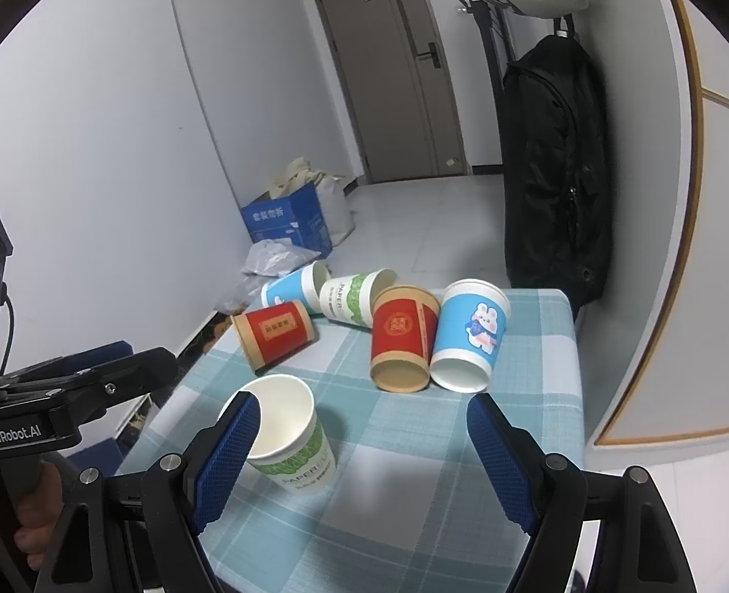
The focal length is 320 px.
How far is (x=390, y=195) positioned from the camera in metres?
2.10

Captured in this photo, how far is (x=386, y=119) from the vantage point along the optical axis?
210.1cm

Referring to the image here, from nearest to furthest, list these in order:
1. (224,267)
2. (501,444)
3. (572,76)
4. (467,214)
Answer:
(501,444) → (572,76) → (224,267) → (467,214)

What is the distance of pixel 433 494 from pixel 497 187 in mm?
1995

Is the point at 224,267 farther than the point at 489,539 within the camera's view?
Yes

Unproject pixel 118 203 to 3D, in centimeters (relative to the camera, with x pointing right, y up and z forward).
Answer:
(-79.3, 31.3, 76.5)

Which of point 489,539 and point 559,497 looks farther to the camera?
point 489,539

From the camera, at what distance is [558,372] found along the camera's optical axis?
0.761ft

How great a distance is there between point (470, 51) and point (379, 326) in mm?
2234

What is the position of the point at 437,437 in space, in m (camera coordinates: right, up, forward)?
(0.056, -0.107, 0.221)

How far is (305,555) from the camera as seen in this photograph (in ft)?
0.52

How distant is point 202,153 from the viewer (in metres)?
1.07

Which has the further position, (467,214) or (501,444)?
(467,214)

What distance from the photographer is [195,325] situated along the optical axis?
1.08 meters

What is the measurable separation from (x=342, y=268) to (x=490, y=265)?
2.021 ft

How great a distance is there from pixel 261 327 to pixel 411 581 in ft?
0.87

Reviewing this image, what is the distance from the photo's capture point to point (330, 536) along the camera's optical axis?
0.557 ft

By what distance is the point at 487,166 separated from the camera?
6.734 feet

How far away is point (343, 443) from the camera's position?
236 mm

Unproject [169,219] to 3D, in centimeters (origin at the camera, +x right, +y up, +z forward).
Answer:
(-70.4, 28.6, 96.8)

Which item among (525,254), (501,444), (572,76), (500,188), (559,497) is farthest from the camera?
(500,188)

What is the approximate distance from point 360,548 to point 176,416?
0.839ft

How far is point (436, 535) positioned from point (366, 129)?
249.4cm
